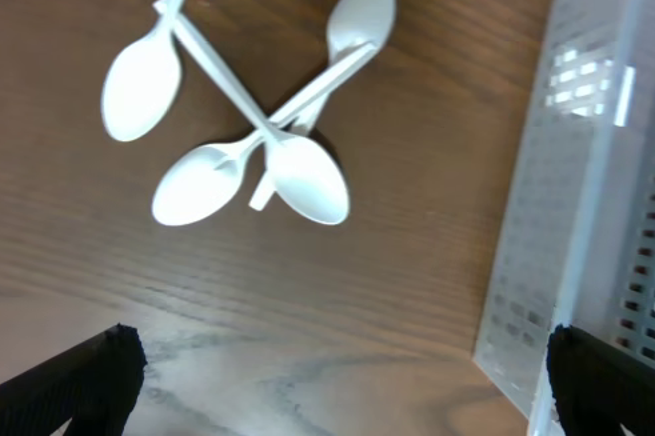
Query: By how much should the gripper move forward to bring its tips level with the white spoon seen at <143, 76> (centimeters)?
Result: 17.8 centimeters
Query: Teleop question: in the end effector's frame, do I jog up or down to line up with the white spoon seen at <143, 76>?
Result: Up
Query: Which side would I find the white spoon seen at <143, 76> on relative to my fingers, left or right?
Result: Left
